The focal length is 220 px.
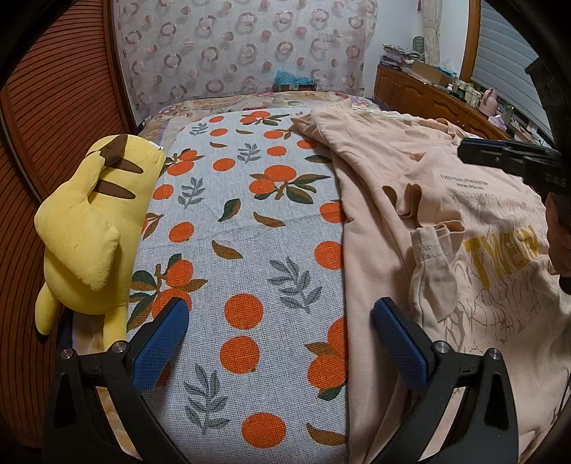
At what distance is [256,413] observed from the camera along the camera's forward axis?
82 mm

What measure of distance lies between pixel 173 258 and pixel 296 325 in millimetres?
88

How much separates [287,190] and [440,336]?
149 millimetres

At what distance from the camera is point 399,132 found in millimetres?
241

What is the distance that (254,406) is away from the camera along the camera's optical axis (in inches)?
3.32

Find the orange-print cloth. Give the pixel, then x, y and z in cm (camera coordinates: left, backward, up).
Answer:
(243,271), at (2.2, -12.9, -1.9)

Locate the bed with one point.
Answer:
(250,221)

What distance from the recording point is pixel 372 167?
0.575 ft

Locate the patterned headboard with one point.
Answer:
(243, 46)

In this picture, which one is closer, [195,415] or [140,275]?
[195,415]

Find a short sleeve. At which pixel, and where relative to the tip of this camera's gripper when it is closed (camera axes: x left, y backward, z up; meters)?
(434, 271), offset (-0.080, 0.037, 0.018)

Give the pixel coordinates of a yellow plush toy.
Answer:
[89,228]

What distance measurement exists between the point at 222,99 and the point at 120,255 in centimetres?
114.2

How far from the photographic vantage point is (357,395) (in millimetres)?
84

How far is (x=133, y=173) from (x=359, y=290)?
0.444 meters

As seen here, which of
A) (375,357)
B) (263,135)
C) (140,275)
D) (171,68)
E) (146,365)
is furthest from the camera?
(171,68)

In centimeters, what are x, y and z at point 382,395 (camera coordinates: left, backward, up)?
(-5.2, -8.2, -7.9)

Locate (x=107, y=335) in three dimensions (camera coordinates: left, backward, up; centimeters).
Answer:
(29.5, -26.3, -16.3)

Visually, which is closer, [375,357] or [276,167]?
[375,357]

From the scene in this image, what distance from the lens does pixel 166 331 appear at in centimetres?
8.3

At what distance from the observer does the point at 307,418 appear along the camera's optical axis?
81 mm

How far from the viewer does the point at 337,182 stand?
0.584 ft
